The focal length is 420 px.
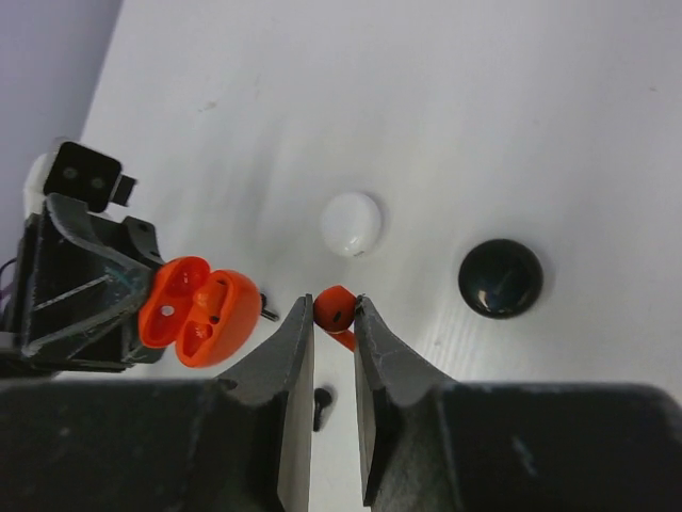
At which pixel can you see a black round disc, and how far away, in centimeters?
[500, 277], 24.2 centimeters

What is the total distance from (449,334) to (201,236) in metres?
0.26

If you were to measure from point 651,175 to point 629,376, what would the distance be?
0.11 m

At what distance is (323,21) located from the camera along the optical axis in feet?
1.24

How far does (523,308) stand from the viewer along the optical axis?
23.7cm

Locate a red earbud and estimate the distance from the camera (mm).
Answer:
[336,309], 139 mm

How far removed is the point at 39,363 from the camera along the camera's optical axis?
0.21m

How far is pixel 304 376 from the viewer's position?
0.09m

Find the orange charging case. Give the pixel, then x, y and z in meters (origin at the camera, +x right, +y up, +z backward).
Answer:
[199, 309], at (-0.063, -0.023, -0.186)

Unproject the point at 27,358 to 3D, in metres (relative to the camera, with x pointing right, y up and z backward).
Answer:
(-0.153, -0.049, -0.200)

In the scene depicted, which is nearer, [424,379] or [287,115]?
[424,379]

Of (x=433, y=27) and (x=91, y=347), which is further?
(x=433, y=27)

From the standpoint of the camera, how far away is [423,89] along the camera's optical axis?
0.31 meters

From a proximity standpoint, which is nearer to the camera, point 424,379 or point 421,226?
point 424,379

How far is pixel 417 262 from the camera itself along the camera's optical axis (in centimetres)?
29.3

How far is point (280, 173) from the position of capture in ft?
1.23

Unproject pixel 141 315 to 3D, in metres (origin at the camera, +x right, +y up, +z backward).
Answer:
(-0.090, -0.026, -0.186)

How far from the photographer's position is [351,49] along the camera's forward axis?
0.35m

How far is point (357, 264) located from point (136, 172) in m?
0.33

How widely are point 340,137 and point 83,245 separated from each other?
20.9 centimetres
